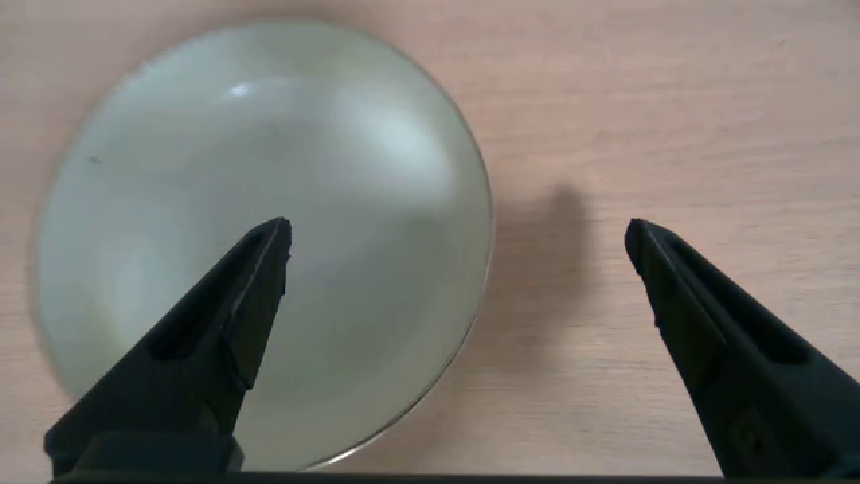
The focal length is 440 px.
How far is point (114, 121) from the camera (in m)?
0.171
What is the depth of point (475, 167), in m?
0.164
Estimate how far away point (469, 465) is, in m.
0.142
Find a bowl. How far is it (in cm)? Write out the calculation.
Position in the image: (278, 121)
Opposite edges: (68, 152), (472, 321)
Size in pixels = sqrt((472 - 68)^2 + (321 - 152)^2) = 438 px
Real size: about 16.9 cm
Distance from the camera = focal length * real size / size in pixels = 440 * 16.9 / 438 = 17.0 cm
